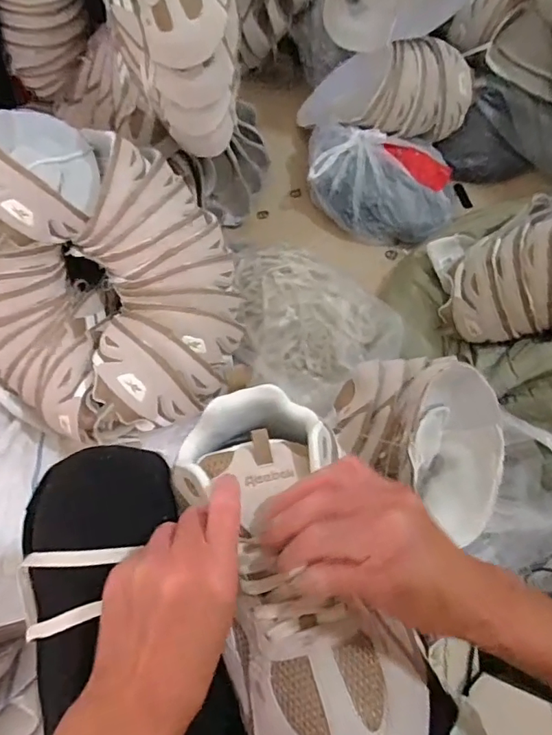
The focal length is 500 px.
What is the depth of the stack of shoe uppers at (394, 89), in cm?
93.4
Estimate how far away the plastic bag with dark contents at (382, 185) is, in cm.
90.8
